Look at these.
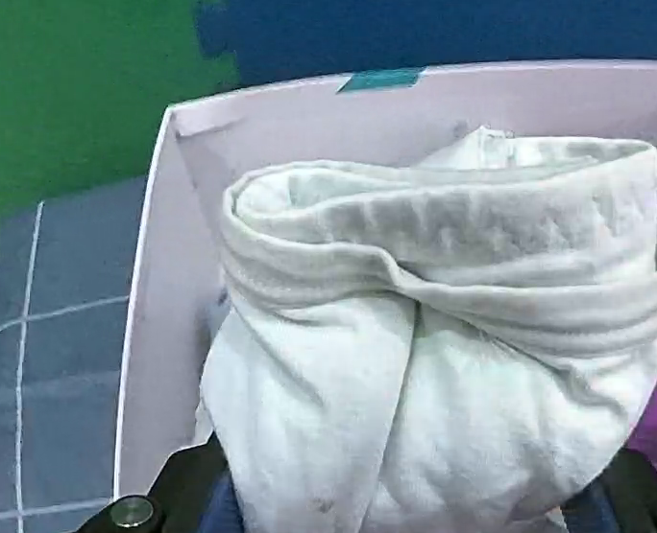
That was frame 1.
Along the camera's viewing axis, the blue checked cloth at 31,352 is 0.33m out.
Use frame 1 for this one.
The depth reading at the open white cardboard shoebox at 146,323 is 0.21m.
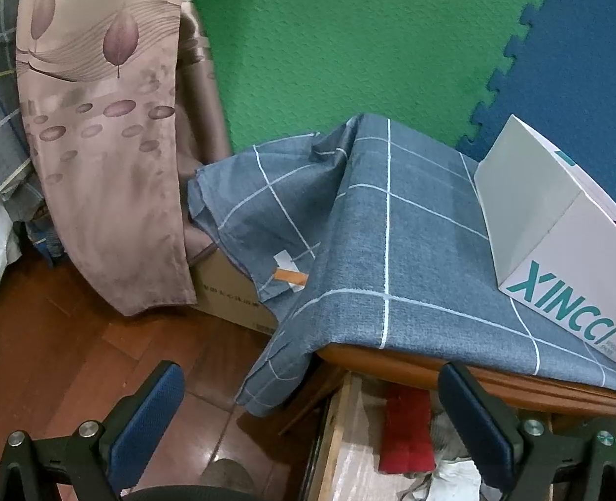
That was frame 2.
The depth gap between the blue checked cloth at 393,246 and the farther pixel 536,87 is 0.14m.
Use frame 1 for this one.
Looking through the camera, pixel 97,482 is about 0.28m away.
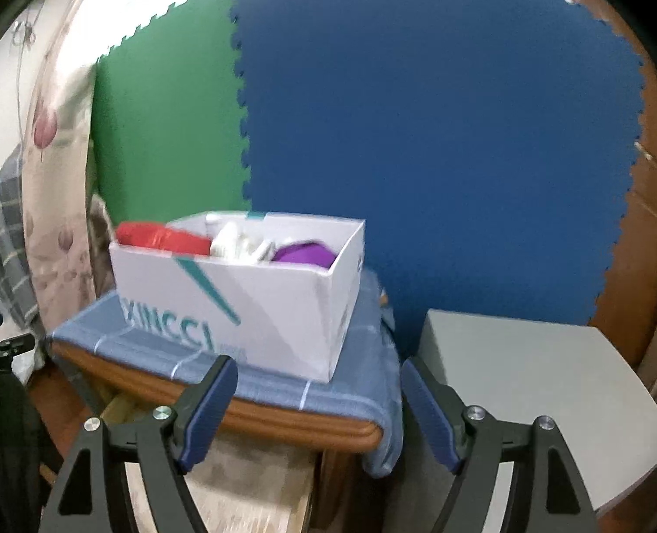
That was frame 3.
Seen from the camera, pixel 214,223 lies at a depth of 0.46m.
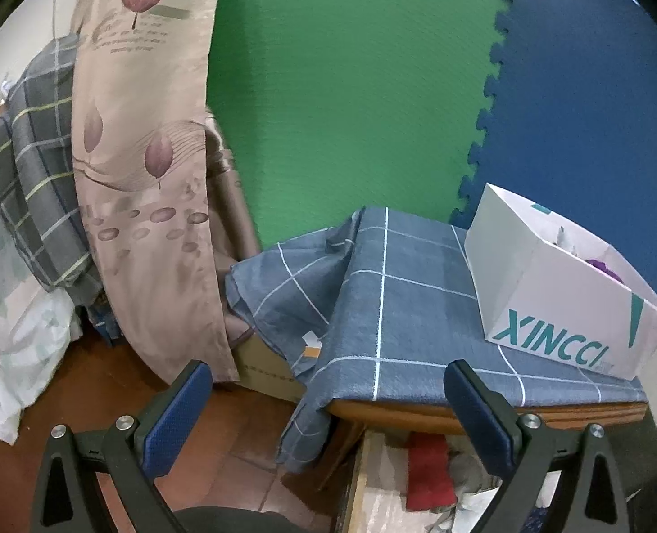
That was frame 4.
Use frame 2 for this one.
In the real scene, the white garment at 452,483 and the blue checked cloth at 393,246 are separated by 0.35m, point to point.
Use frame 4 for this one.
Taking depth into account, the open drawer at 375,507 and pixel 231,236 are 0.60m apart.
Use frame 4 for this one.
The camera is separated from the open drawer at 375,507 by 0.26m.
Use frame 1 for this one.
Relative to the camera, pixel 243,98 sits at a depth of 0.28m.
